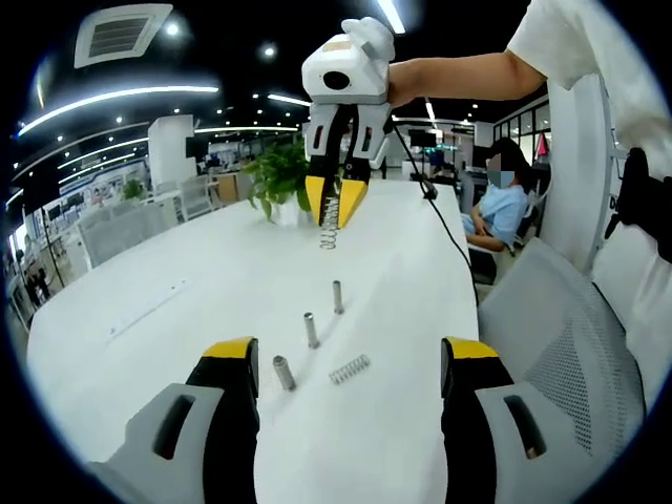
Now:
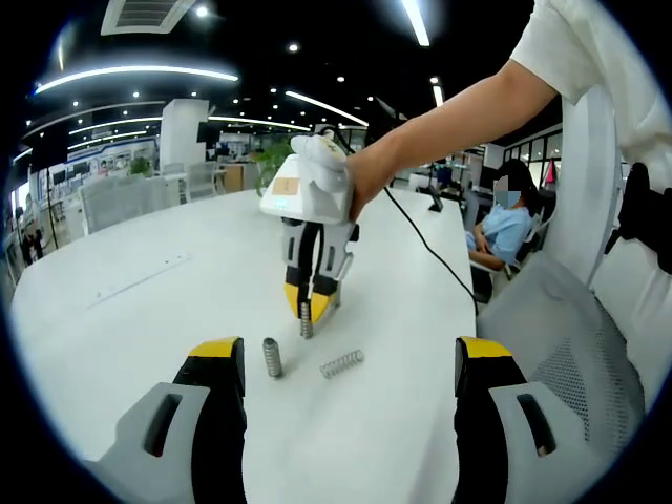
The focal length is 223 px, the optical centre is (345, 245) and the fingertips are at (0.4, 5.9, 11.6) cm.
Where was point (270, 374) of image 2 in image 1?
[283, 386]
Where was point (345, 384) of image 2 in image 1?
[353, 390]
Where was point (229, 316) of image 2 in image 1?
[241, 335]
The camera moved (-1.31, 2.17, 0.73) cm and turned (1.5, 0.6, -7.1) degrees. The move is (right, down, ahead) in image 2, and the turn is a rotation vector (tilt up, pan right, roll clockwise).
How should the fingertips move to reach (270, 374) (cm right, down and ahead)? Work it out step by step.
Match in image 1: (283, 386)
Lens distortion: too large to triangulate
Estimated depth ≈ 20.5 cm
Right of the camera ≈ -8.2 cm
Down from the camera ≈ 14.1 cm
Offset = (right, down, depth) − fingertips = (-8.2, 14.1, 20.5) − (0.4, 5.9, 11.6) = (-8.6, 8.2, 8.9) cm
Between the fingers? no
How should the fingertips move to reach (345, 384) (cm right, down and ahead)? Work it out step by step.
Match in image 1: (353, 390)
Lens distortion: too large to triangulate
Estimated depth ≈ 21.0 cm
Right of the camera ≈ 0.1 cm
Down from the camera ≈ 15.3 cm
Offset = (right, down, depth) − fingertips = (0.1, 15.3, 21.0) − (0.4, 5.9, 11.6) = (-0.3, 9.4, 9.4) cm
Between the fingers? no
